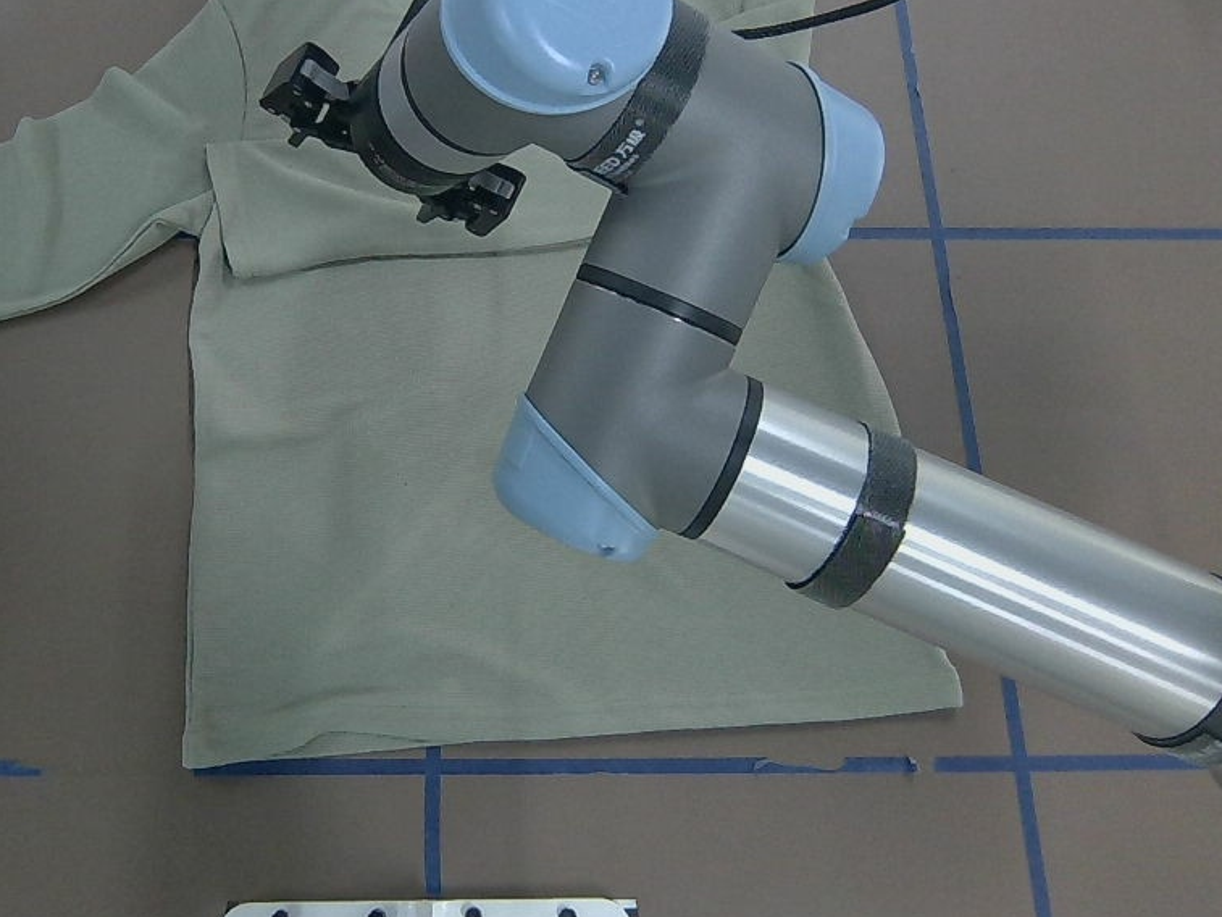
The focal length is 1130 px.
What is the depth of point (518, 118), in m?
0.45
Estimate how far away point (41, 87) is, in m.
0.94
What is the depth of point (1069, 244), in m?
0.90
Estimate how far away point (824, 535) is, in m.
0.46
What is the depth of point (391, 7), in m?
0.97
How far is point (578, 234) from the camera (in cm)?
89.7
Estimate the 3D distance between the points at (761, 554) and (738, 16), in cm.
63.3
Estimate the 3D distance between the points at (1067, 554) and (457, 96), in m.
0.31
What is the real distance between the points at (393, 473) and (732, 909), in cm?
36.7
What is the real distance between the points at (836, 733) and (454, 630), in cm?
26.9
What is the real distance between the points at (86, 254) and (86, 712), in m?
0.35
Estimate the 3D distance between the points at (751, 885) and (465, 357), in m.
0.41
